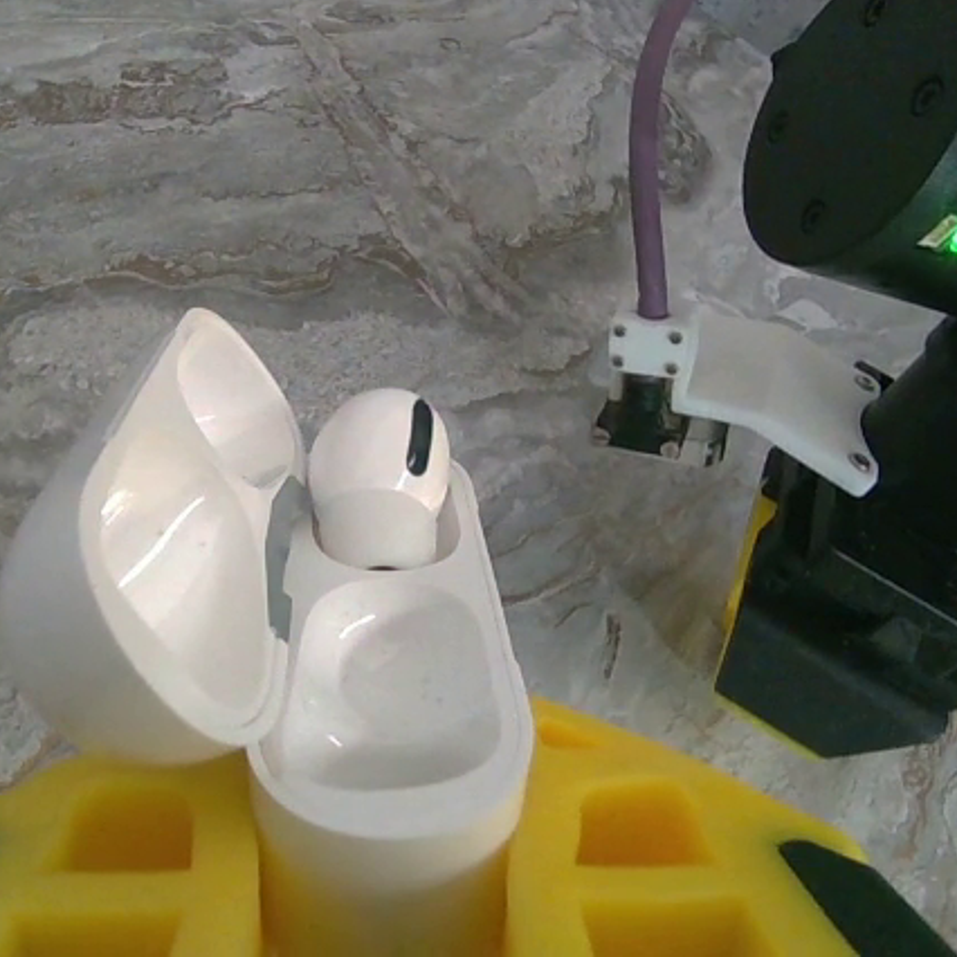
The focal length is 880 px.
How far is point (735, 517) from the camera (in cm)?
34.4
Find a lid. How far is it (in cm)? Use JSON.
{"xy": [140, 641], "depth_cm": 5.8}
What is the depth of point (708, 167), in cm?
48.8
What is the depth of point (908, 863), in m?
0.284
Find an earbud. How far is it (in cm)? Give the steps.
Location: (380, 463)
Edge pixels: (308, 479), (448, 479)
Size in pixels = 448 - 308 = 140 px
True size ≈ 1.3 cm
Depth = focal length × true size / size in pixels = 880 × 1.3 / 140 = 8.2 cm
